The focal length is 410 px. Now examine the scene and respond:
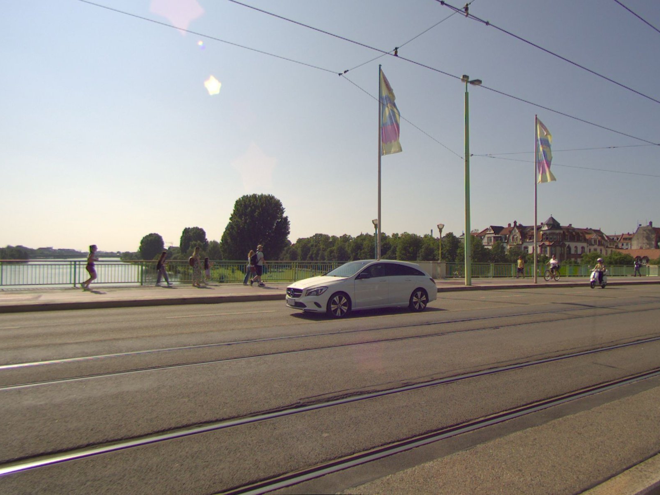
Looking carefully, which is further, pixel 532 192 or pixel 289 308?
pixel 532 192

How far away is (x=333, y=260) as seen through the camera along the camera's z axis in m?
22.8

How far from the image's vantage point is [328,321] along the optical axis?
832 centimetres

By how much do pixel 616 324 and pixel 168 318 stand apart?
9937mm

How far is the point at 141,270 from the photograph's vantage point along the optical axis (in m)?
17.6

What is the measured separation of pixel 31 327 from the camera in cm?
829

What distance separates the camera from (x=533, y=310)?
10.5 metres

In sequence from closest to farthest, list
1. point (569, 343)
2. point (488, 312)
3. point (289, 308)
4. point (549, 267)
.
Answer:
1. point (569, 343)
2. point (488, 312)
3. point (289, 308)
4. point (549, 267)

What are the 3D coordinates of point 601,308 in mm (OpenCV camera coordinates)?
(7446, 1607, 11212)

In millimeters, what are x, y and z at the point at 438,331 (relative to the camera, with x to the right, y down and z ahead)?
(2031, 1507, 7614)

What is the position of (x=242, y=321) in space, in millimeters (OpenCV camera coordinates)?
(-1971, 1611, 9096)

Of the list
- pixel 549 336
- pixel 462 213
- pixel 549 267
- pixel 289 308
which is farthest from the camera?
pixel 549 267

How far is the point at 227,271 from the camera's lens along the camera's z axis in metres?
19.8

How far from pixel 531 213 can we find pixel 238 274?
17821 millimetres

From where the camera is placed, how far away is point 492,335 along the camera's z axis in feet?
23.0

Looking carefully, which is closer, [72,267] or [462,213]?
[72,267]

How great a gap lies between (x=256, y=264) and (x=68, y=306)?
7.72m

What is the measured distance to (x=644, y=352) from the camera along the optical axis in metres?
6.15

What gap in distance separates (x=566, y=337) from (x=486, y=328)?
4.29ft

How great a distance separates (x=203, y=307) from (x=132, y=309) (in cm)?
190

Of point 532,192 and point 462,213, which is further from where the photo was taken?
point 532,192

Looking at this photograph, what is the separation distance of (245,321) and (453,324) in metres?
4.52

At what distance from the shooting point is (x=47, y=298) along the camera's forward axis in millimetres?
12120
